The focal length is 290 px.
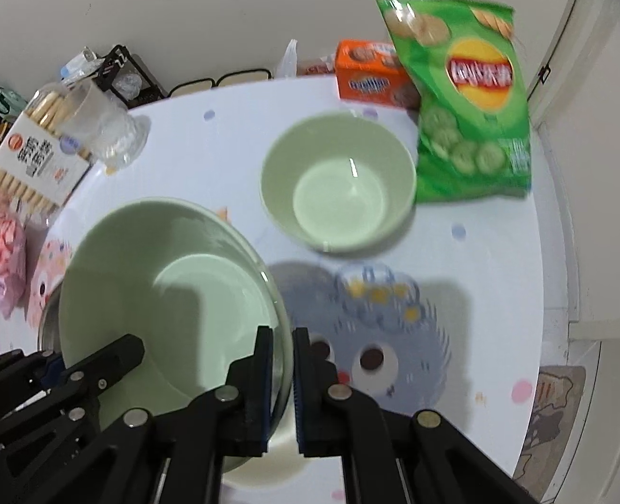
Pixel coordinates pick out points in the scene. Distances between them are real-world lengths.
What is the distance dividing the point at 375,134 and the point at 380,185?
5.4 centimetres

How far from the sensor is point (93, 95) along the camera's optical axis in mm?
229

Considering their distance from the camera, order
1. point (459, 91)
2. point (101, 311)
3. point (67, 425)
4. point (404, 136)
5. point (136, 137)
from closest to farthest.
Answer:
1. point (67, 425)
2. point (101, 311)
3. point (459, 91)
4. point (404, 136)
5. point (136, 137)

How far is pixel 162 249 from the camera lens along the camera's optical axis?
0.14 meters

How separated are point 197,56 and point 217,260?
3.417 ft

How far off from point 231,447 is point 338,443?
28mm

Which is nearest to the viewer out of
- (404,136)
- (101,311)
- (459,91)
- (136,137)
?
(101,311)

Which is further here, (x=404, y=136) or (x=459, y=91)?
(x=404, y=136)

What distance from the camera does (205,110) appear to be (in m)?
0.32

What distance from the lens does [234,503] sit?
0.681ft

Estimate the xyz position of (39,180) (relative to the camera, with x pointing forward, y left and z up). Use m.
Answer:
(0.279, 0.387, 0.110)

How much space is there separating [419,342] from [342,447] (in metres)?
0.18

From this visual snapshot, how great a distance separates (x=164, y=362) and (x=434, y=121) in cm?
25.2

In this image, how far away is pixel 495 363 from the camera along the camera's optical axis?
0.21m

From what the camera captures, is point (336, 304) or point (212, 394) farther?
point (336, 304)

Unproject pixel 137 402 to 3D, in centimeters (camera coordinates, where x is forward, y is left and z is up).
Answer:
(12.1, 9.1, -8.1)

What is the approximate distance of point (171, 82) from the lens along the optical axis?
0.94 metres

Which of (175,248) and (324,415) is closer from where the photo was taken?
(324,415)

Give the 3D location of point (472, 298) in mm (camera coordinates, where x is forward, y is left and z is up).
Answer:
(228, -145, -40)

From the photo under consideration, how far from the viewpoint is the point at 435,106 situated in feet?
0.62

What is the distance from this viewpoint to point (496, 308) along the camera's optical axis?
22.2cm

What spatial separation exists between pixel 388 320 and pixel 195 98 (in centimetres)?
35.7

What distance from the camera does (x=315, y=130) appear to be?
232 millimetres
